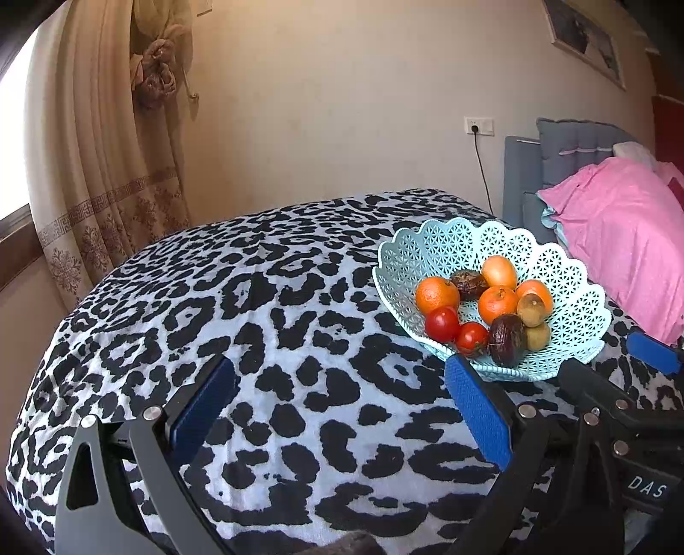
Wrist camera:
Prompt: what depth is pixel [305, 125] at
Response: Around 103.5 centimetres.

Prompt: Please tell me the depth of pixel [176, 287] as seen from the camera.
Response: Approximately 30.8 centimetres.

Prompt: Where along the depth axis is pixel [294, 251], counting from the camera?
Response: That's 35.5 centimetres.

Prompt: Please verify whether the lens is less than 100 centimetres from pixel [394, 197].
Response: yep

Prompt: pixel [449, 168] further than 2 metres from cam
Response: nope

